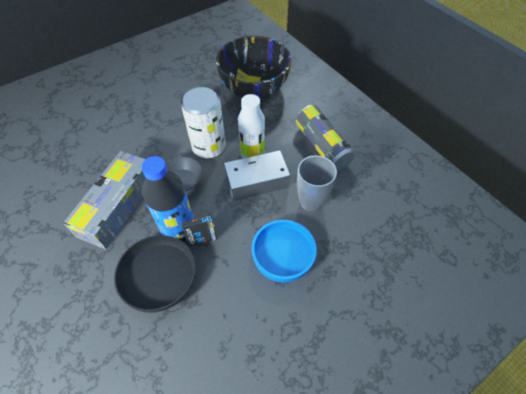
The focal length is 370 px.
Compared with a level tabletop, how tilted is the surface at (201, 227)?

90 degrees

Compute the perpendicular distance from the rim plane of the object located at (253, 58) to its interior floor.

2.9 inches

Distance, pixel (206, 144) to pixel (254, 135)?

3.7 inches

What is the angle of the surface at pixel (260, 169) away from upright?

90 degrees

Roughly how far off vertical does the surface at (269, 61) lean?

31 degrees

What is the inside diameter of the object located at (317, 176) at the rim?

2.2 inches

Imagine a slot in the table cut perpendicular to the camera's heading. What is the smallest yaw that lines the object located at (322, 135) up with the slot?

63 degrees

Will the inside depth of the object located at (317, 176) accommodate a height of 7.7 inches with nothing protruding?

no

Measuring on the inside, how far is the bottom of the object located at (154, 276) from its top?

0.8 inches

